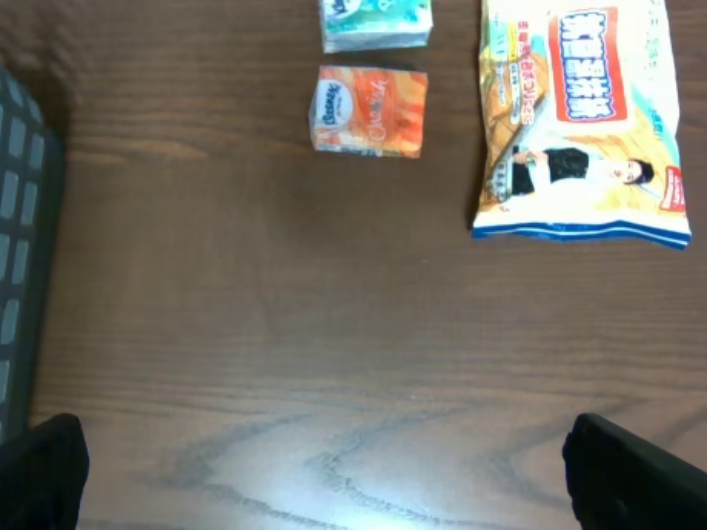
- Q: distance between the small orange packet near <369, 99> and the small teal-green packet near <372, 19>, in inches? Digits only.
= 2.2
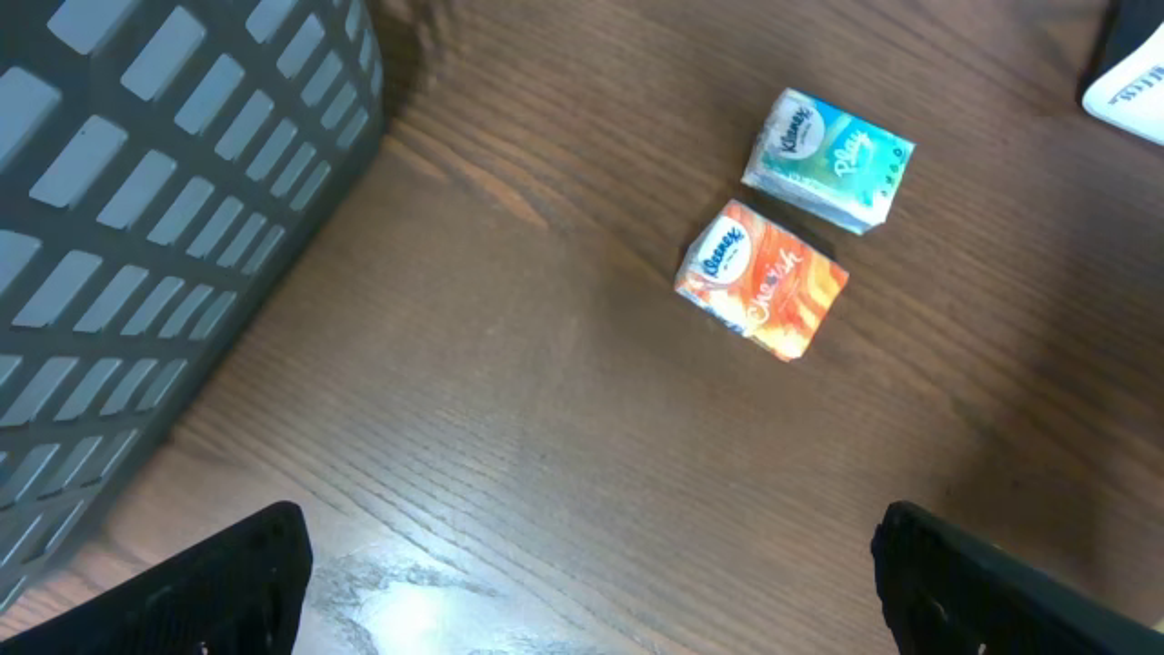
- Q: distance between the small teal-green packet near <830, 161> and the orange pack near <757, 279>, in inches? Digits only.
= 2.9
